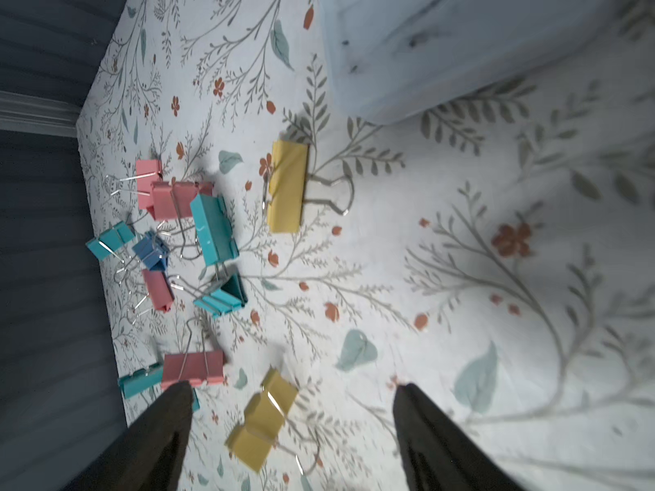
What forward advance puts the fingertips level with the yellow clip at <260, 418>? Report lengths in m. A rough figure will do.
0.05
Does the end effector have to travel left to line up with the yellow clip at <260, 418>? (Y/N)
Y
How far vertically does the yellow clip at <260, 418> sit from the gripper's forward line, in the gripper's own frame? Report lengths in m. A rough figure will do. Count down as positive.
+0.09
